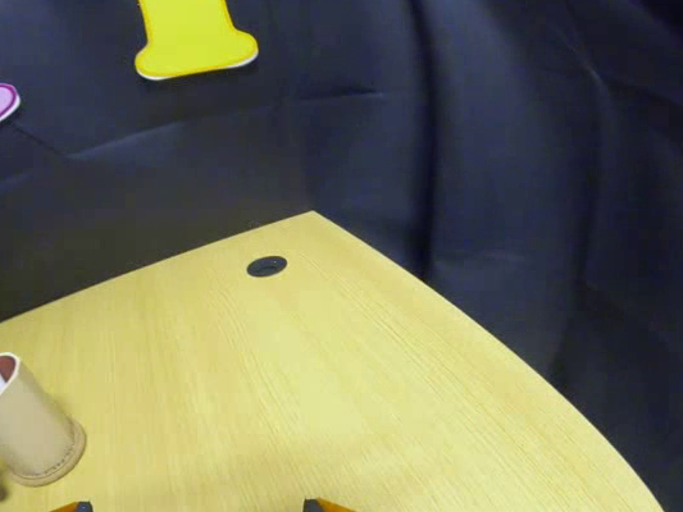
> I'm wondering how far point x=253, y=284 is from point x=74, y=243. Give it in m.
0.274
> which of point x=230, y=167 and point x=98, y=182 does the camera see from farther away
point x=230, y=167
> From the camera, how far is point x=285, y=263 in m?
0.544
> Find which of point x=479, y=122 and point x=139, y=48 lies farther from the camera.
point x=479, y=122
